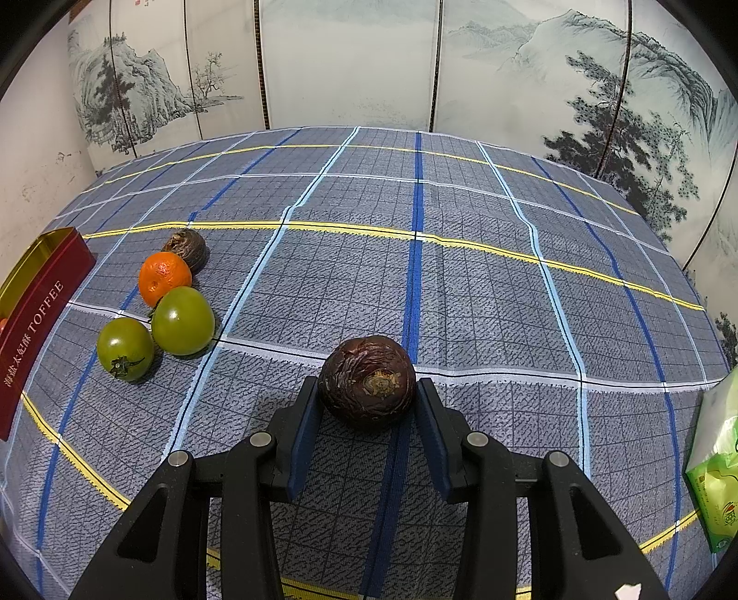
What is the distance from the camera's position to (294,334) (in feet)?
0.479

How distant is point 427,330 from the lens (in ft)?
0.486

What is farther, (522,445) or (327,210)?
(327,210)

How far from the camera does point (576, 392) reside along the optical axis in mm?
120

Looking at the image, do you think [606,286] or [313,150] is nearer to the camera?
[606,286]

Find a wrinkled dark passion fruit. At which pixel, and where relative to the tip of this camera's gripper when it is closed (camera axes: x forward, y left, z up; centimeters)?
(367, 380), offset (-2.9, 0.1, 1.2)

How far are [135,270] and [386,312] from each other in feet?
0.706

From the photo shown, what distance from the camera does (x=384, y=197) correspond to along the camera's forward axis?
9.45 inches

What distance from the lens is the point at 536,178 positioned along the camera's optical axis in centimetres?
31.1

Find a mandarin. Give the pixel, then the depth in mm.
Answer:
[165, 278], 138 mm

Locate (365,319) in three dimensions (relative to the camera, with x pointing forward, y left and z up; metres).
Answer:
(0.153, 0.001, -0.003)

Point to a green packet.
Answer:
(714, 475)

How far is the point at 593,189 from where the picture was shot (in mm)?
333

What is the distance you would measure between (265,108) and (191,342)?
855 mm

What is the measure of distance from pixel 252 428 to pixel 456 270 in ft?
0.500

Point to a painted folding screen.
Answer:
(350,64)

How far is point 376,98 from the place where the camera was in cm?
61.2

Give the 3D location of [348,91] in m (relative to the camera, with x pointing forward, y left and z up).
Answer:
(0.604, 0.049, 0.611)

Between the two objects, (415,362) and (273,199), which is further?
(273,199)

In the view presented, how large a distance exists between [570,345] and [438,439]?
0.123 m

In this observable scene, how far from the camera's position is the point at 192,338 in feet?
0.402
